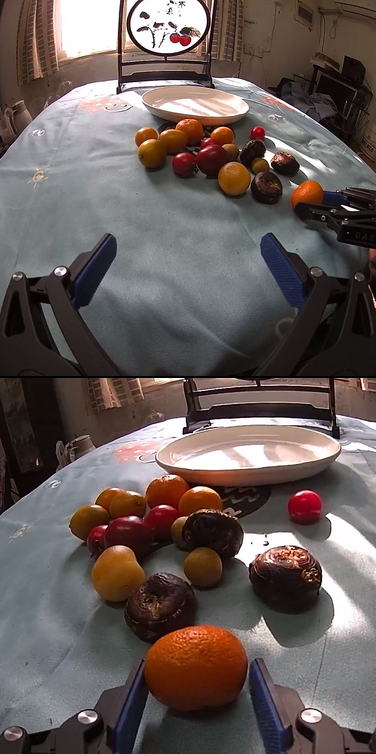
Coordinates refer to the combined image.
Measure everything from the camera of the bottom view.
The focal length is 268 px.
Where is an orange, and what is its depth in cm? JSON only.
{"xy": [197, 667], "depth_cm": 9.8}
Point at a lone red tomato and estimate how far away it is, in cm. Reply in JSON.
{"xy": [304, 506], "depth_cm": 20.9}
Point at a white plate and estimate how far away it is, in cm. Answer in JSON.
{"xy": [317, 460], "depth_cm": 23.7}
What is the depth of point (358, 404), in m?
0.778
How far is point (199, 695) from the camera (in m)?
0.098
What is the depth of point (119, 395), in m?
1.020
